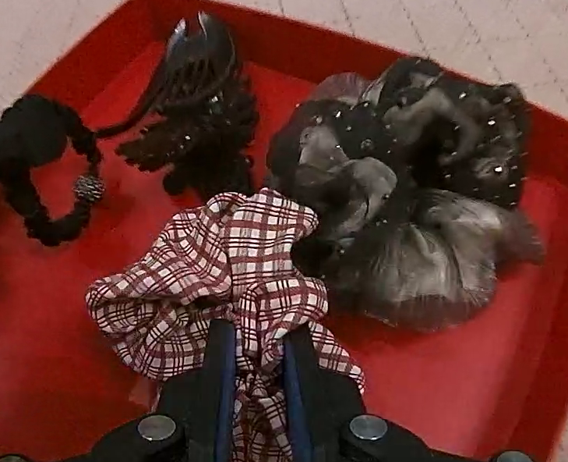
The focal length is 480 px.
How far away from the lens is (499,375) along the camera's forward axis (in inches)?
5.69

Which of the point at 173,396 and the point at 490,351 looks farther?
the point at 490,351

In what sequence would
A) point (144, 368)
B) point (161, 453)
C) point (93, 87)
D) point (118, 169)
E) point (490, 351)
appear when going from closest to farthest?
1. point (161, 453)
2. point (144, 368)
3. point (490, 351)
4. point (118, 169)
5. point (93, 87)

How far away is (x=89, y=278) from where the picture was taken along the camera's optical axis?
0.17 meters

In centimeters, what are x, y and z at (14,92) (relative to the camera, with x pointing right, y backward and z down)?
(-15.8, -24.2, -8.1)

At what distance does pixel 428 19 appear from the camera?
237 millimetres

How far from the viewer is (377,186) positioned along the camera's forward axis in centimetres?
13.5

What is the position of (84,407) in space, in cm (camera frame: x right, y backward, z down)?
(-6.8, -14.8, 6.2)

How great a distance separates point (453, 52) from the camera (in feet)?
0.73

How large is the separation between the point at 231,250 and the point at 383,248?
4.3cm

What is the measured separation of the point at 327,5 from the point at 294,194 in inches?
6.32

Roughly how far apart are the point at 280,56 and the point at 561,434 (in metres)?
0.19

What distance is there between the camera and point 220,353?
0.332 ft

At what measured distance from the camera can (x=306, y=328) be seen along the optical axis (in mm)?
116

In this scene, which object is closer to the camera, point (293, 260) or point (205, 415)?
point (205, 415)

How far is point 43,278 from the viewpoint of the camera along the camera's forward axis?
0.568 ft

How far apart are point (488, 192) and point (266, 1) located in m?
0.18

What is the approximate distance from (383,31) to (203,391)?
0.690 ft

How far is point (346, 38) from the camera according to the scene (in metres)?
0.18

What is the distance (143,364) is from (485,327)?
11.2 cm

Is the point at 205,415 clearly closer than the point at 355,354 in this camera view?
Yes

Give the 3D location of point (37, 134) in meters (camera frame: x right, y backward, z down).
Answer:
(-0.075, -0.131, -0.029)

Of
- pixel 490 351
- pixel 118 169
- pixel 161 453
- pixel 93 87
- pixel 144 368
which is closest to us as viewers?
pixel 161 453
